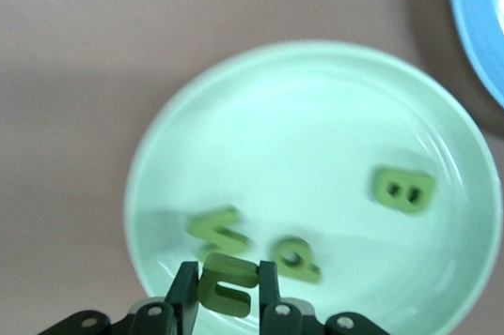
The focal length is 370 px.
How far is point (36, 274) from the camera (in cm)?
24.6
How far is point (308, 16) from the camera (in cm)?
19.2
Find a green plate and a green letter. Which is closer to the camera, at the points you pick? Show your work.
Green plate: pixel (322, 117), depth ≈ 20.0 cm
Green letter: pixel (212, 291), depth ≈ 15.1 cm
Comparison: 15.1 < 20.0
Answer: green letter
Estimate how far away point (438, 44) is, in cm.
19.1
